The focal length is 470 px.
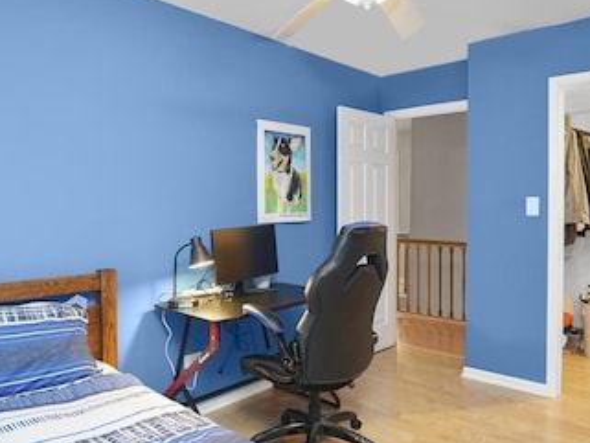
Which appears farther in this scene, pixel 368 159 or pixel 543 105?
pixel 368 159

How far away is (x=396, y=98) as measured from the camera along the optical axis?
4291mm

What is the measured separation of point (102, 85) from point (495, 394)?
127 inches

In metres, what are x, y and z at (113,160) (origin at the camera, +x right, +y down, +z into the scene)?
(-1.01, -0.34, 2.63)

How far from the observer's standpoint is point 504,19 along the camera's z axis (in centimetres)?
297

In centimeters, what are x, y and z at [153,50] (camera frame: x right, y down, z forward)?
(-83, -102, 275)

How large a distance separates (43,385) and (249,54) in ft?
7.75

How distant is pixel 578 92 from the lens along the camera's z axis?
161 inches

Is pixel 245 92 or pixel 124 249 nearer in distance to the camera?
pixel 124 249

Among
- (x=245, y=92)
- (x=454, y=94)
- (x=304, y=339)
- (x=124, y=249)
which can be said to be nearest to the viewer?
(x=304, y=339)

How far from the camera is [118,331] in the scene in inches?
105

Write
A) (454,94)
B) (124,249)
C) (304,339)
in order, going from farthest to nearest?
1. (454,94)
2. (124,249)
3. (304,339)

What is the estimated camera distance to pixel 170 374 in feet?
9.59

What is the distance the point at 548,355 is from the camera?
3196mm

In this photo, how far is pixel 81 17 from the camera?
2456 millimetres

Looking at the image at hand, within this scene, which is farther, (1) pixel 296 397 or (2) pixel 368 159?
(2) pixel 368 159

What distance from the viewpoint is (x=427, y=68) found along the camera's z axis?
4.05 metres

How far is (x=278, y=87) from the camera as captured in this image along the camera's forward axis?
137 inches

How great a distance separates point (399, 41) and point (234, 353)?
8.32 ft

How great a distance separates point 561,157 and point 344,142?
163 cm

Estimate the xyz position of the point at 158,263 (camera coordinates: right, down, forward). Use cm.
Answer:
(-82, 25, 288)

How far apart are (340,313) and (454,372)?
1.93 m

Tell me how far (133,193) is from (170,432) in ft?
4.91
